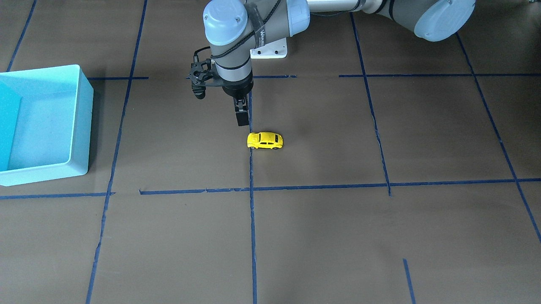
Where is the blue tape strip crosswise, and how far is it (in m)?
(489, 183), 0.875 m
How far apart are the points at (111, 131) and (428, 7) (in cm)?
89.8
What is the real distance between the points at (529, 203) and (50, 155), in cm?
139.8
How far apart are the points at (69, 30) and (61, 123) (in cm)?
39.4
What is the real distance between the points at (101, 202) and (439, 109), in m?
1.081
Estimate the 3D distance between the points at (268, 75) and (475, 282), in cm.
84.6
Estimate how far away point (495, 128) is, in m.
0.958
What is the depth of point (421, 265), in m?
0.767
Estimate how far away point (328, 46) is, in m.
1.067
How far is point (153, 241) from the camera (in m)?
0.765
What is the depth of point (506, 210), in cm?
84.4
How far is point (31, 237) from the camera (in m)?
0.753
